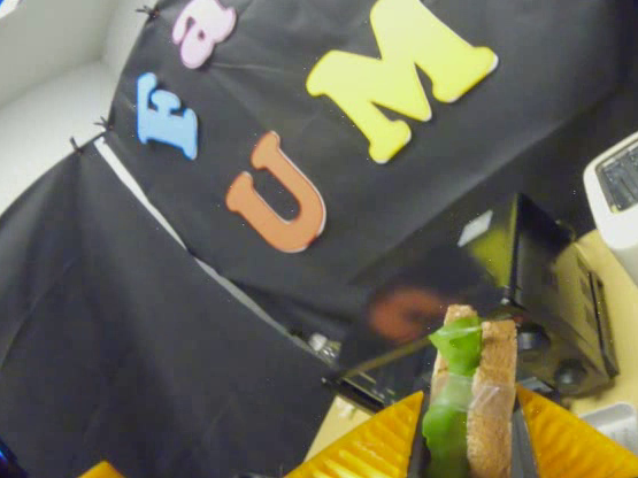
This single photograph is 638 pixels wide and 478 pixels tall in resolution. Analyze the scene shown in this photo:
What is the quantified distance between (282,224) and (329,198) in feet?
0.645

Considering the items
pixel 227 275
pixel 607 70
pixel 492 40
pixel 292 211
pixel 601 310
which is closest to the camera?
pixel 601 310

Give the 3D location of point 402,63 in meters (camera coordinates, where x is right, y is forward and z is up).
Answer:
(0.134, 0.634, 0.386)

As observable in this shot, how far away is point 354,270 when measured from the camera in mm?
971

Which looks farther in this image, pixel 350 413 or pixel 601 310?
pixel 350 413

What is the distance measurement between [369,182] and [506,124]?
0.335 meters

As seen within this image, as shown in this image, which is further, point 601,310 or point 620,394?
point 601,310

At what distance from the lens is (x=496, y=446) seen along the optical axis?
9.2cm

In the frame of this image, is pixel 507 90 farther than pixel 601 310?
Yes

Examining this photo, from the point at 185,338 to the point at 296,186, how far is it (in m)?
0.620

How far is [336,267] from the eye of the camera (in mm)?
1002

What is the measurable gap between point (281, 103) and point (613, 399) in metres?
0.897

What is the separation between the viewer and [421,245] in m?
0.815

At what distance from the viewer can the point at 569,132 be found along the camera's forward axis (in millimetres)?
509

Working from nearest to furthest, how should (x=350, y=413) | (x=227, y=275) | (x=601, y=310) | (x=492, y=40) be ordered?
(x=601, y=310)
(x=492, y=40)
(x=350, y=413)
(x=227, y=275)

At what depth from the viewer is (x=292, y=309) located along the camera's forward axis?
1.204 meters

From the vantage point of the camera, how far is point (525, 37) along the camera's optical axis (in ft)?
1.542

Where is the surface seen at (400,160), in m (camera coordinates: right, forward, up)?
(0.164, 0.746, 0.188)

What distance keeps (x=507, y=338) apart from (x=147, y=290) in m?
1.161

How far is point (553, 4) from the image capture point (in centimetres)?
40.5

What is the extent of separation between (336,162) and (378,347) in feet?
1.788

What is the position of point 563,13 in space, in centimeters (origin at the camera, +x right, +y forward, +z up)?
(35.2, 40.3, 44.1)

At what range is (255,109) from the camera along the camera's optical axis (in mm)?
885
